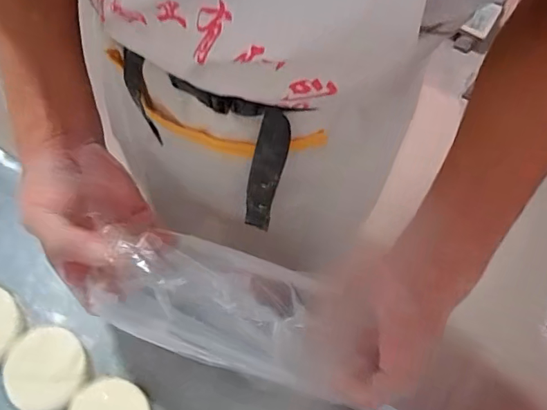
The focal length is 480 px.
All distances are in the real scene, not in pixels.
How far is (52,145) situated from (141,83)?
0.121 metres

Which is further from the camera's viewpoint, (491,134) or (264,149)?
(264,149)

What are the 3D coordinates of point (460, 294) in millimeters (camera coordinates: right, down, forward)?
(144, 69, 366)

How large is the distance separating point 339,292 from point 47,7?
12.80 inches

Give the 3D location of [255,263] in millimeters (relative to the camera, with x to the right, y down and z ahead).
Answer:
(-15, 49, 391)

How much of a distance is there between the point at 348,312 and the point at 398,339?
0.144 ft

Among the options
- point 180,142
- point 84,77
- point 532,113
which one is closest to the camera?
point 532,113

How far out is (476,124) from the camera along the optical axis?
38.4 cm

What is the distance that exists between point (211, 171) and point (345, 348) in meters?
0.343

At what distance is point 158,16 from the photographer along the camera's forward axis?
33.5 centimetres

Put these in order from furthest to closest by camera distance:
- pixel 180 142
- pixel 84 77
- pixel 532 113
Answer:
pixel 180 142, pixel 84 77, pixel 532 113

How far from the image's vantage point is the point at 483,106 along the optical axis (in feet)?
1.259

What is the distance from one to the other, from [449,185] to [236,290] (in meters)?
0.191

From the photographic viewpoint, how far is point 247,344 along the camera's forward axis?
0.377 metres

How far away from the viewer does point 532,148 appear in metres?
0.367

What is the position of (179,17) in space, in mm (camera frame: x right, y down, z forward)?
(-65, -128, 332)

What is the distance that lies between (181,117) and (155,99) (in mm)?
32

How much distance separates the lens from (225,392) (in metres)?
0.519

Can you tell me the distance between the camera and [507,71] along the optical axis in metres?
0.372

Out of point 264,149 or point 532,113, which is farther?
point 264,149

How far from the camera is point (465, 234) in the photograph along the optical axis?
1.226 ft

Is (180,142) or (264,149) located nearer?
(264,149)

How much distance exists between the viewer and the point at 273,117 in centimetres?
41.3
